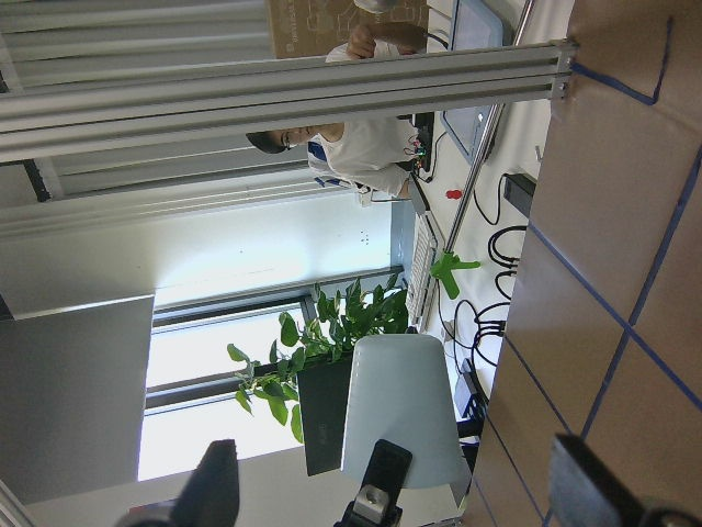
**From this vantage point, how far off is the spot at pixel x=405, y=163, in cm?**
176.1 cm

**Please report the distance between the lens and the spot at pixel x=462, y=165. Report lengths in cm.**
115.2 cm

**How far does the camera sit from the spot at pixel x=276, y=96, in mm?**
547 mm

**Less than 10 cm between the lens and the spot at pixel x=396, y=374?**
Nope

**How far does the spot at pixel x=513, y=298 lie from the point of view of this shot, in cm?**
87.0 cm

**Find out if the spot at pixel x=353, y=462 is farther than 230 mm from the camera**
Yep

